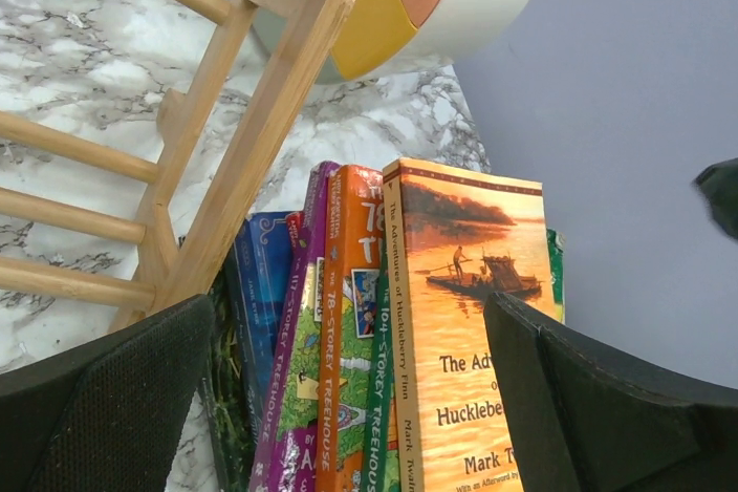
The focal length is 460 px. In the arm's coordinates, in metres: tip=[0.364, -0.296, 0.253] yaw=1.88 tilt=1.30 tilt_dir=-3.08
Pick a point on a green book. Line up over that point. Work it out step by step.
Green book: pixel (380, 466)
Where the gripper would land: (130, 354)
Gap right in the picture ≈ 0.075 m
Gap up in the picture ≈ -0.061 m
Picture right, in the arm's axes = (cos(yaw), sin(yaw)) = (cos(1.88), sin(1.88)) = (-0.304, 0.953)
Picture up, in the arm's axes = (-sin(yaw), cos(yaw)) = (-0.953, -0.304)
Move = gap right * picture right + gap up * picture up = 0.075 * (-0.304, 0.953) + (-0.061) * (-0.953, -0.304) = (0.035, 0.090) m
New position = tip + move = (0.364, -0.296) + (0.035, 0.090) = (0.399, -0.206) m
Distance to move = sqrt(0.035^2 + 0.090^2) = 0.097 m
Lined up before the move (within 0.02 m)? 0.097 >= 0.02, so no
